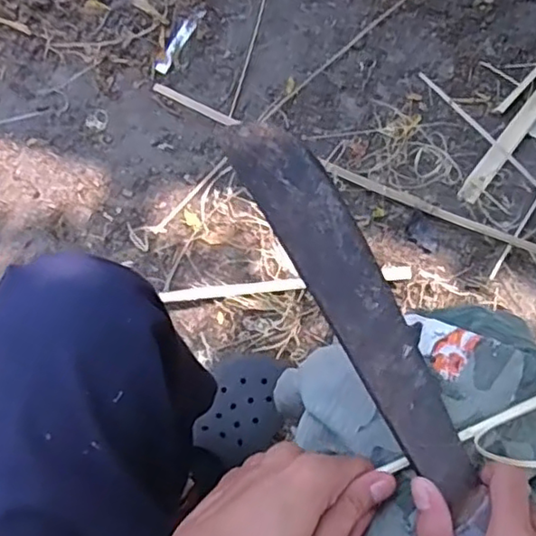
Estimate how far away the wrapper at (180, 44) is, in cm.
111.5
